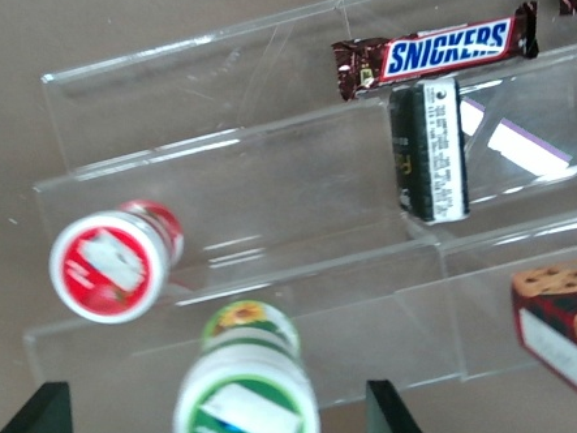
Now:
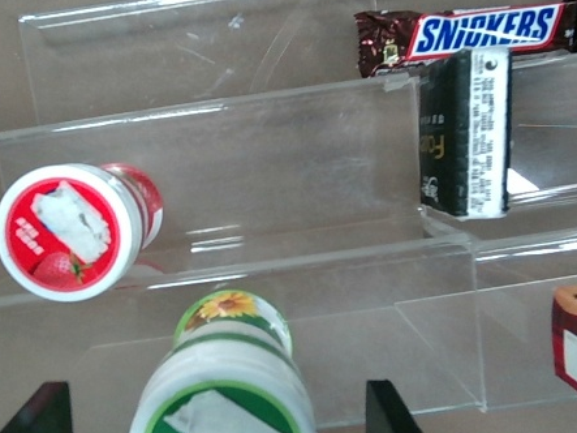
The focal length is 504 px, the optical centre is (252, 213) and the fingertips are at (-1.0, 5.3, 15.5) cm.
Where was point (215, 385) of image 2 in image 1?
[235, 379]
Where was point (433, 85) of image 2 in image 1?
[397, 112]
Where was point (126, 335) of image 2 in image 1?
[163, 343]
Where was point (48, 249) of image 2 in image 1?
[97, 284]
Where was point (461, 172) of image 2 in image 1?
[426, 185]
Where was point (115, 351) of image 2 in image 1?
[154, 356]
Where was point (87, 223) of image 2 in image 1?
[125, 260]
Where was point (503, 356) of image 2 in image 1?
[478, 331]
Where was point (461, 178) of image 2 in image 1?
[426, 190]
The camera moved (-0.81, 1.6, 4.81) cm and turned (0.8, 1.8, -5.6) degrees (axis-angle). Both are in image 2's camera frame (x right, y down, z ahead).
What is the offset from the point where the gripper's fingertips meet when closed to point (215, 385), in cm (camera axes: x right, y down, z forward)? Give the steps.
Same point in image 1: (235, 379)
Lens distortion: small
Without the rotation = (235, 379) rotated by (-0.8, -1.8, 5.6) degrees = (202, 384)
Shift in x = 202 - 215 = -13 px
Pixels from centre = 202 - 252 = -50 px
Depth = (focal length * move right - pixels from centre * move ahead) / shift = (504 * (-0.81) - (-50) * 4.81) / (-13) = (-408.24 - (-240.5)) / (-13) = -167.74 / (-13) = 12.9 cm
Right of the camera = (x - centre x) * depth / focal length = (215 - 252) * 12.9 / 504 = -0.9 cm
Down from the camera = (y - centre y) * depth / focal length = (385 - 213) * 12.9 / 504 = 4.4 cm
Offset = (right, down, depth) - fingertips = (-0.9, 4.4, 12.9) - (-1.0, 5.3, 15.5) = (0.1, -0.9, -2.6) cm
Between the fingers? maybe
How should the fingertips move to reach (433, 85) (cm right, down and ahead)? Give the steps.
Same point in image 1: (397, 112)
Lens distortion: small
Without the rotation = (397, 112) rotated by (-0.8, -1.8, 5.6) degrees = (388, 134)
Shift in y = 134 - 85 = 49 px
Pixels from centre = 134 - 213 = -79 px
Depth = (focal length * move down - pixels from centre * move ahead) / shift = (504 * 1.6 - (-79) * 4.81) / 49 = (806.4 - (-379.99)) / 49 = 1186.39 / 49 = 24.2 cm
Right of the camera = (x - centre x) * depth / focal length = (433 - 252) * 24.2 / 504 = 8.7 cm
Down from the camera = (y - centre y) * depth / focal length = (85 - 213) * 24.2 / 504 = -6.1 cm
Offset = (right, down, depth) - fingertips = (8.7, -6.1, 24.2) - (-1.0, 5.3, 15.5) = (9.7, -11.4, 8.7) cm
Between the fingers? no
